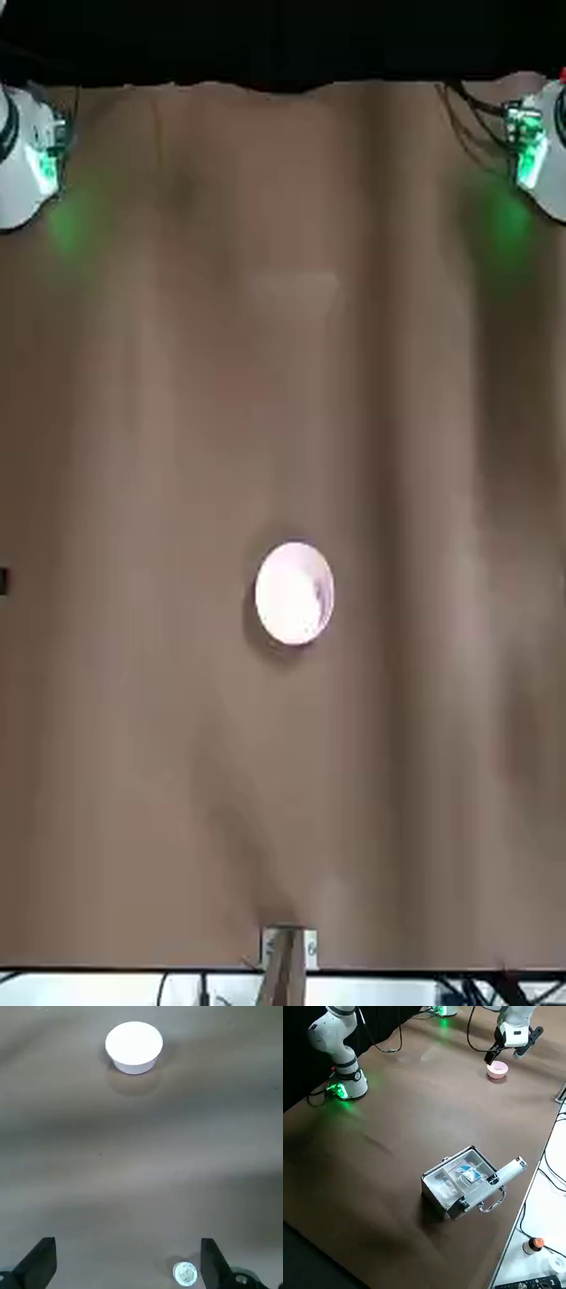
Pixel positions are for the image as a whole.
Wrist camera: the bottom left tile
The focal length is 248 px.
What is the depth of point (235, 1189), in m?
0.45
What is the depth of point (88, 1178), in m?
0.46
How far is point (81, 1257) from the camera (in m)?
0.41
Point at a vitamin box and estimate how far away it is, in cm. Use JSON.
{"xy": [185, 1273], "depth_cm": 36.9}
